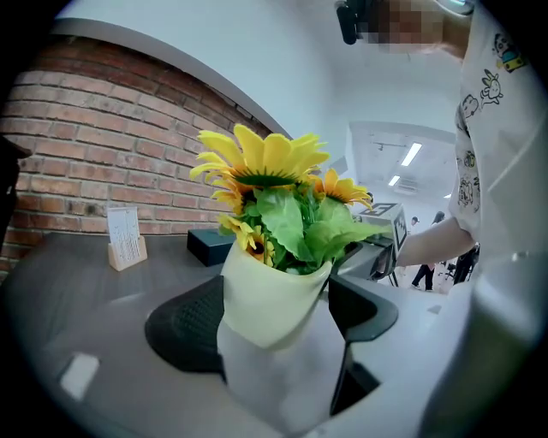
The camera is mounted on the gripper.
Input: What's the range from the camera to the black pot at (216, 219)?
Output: not in the image
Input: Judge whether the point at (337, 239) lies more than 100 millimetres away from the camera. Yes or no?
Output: no
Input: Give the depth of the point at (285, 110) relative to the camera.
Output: 646 millimetres
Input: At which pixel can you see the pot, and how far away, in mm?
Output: (267, 294), 65 millimetres
